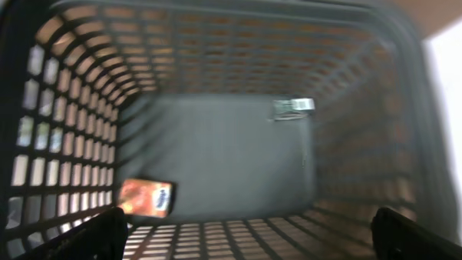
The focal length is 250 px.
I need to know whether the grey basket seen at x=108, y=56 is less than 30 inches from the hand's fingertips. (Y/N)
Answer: Y
